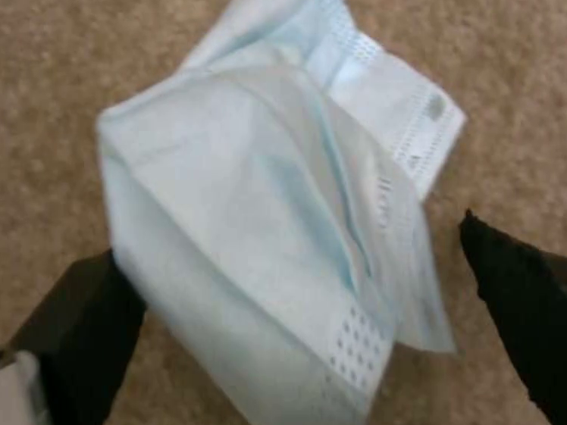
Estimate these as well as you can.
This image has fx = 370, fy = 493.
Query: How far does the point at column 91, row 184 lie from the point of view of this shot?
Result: It's 0.127 m away.
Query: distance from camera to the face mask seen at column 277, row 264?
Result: 0.092 m or so.
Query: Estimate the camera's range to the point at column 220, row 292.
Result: The camera is 0.091 m from the point at column 220, row 292.
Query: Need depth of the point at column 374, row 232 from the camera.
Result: Close to 0.106 m.
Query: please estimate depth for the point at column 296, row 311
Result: Somewhere near 0.090 m.
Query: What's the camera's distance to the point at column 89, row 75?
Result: Depth: 0.134 m.
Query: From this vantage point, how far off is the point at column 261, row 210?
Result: Its depth is about 0.093 m.
